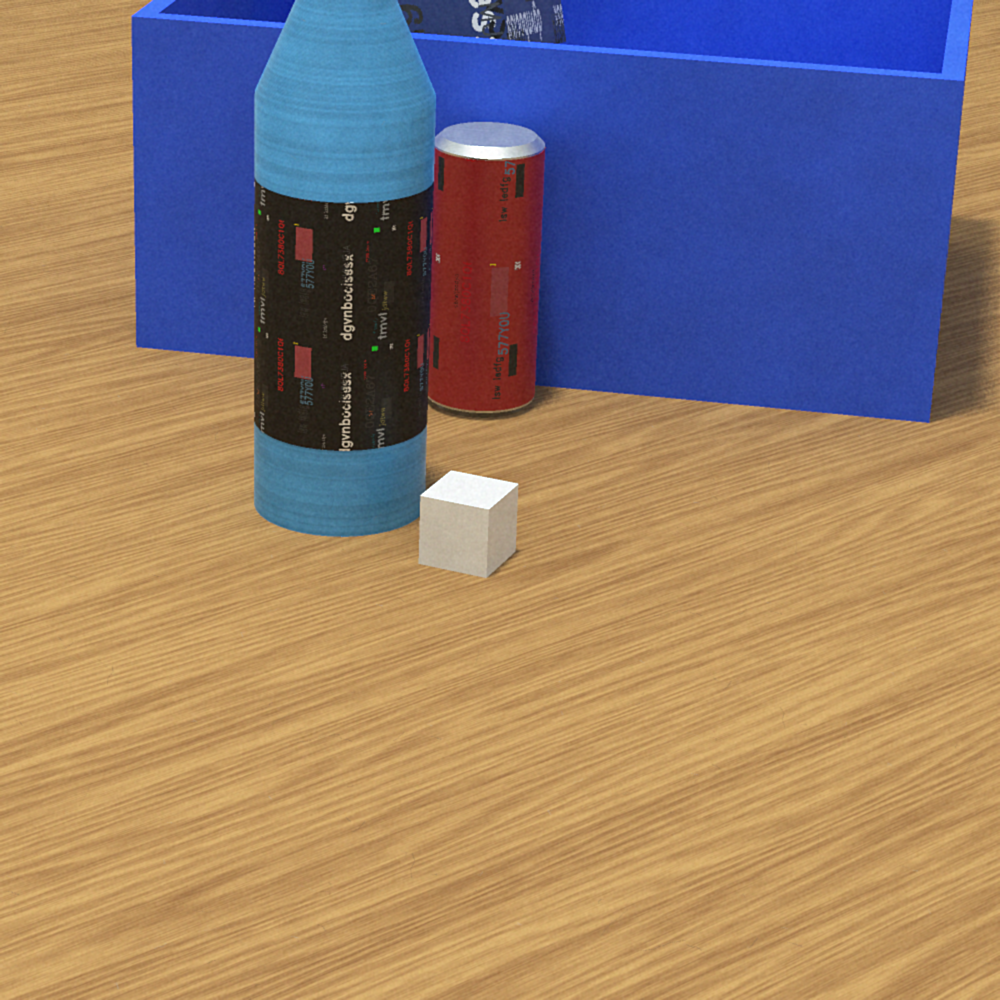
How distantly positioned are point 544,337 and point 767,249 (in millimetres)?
120

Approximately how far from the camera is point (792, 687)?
110.0cm

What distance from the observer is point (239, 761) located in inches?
40.47

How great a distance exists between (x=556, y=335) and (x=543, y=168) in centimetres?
9.8

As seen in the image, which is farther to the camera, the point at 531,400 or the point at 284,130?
the point at 531,400

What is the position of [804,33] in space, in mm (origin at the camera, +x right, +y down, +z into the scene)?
(173, -265, 1605)

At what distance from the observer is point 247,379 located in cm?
139.6

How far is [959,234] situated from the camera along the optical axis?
1664mm

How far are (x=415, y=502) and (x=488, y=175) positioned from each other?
170 millimetres

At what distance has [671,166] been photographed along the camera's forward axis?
1.348 metres

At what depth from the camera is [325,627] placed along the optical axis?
1.135 metres

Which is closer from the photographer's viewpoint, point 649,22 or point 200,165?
point 200,165

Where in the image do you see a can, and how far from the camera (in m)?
[485,268], 1.325 m

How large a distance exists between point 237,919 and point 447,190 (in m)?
0.486

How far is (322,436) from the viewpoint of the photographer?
120.2 centimetres

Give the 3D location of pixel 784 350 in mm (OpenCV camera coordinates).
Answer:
(138, -73, 1373)

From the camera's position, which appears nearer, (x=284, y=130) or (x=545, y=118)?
(x=284, y=130)

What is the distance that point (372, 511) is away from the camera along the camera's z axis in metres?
1.219
